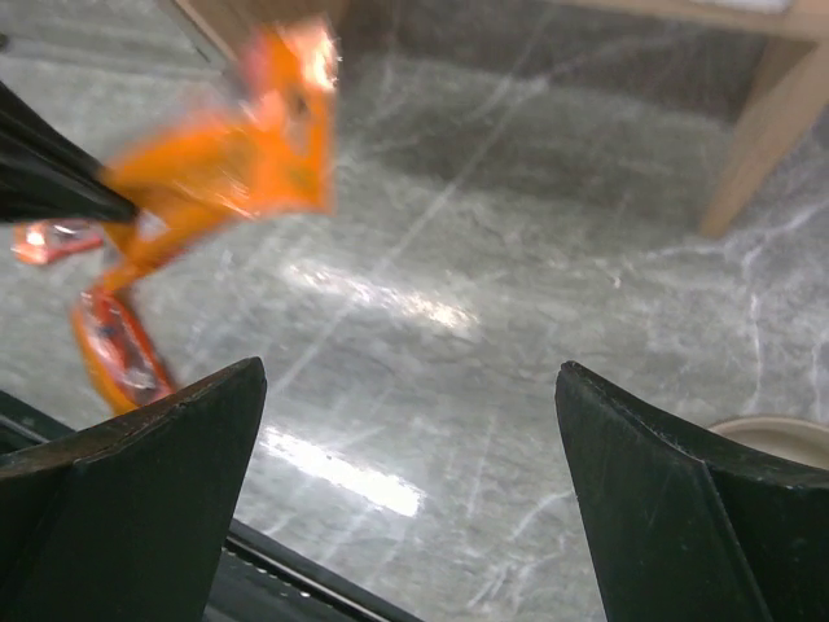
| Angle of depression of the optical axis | 69° |
